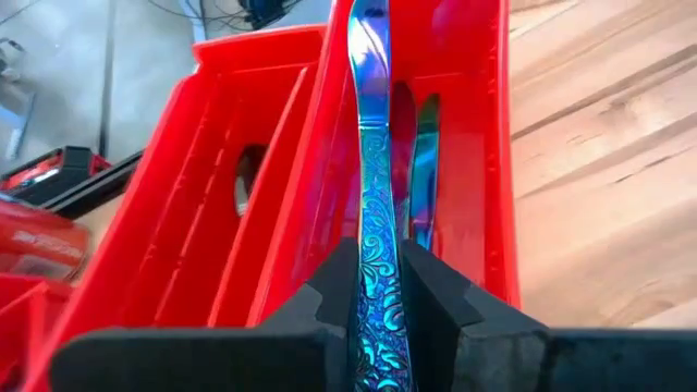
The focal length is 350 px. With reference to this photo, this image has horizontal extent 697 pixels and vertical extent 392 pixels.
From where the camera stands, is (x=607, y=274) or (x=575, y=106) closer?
(x=607, y=274)

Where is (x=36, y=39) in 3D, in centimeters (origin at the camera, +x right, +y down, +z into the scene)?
(-273.9, -136.5, 311.0)

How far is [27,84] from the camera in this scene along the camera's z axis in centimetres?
279.4

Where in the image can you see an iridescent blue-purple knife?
(369, 131)

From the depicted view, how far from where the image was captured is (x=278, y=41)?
225mm

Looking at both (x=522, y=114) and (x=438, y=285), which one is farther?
(x=522, y=114)

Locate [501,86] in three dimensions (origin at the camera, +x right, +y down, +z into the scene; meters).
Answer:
(0.070, -0.048, 0.158)

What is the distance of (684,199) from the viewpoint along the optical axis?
0.658ft

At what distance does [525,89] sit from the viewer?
26.8 cm

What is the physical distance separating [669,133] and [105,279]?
0.34m

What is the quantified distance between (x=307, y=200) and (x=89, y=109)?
290.4 cm

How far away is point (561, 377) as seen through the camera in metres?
0.04

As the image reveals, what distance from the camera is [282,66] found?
239mm

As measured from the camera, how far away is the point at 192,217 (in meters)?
0.23

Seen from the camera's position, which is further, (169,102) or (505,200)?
(169,102)

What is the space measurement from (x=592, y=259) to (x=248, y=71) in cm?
24.9

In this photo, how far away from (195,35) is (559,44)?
256.7 centimetres

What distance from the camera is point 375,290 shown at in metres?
0.09
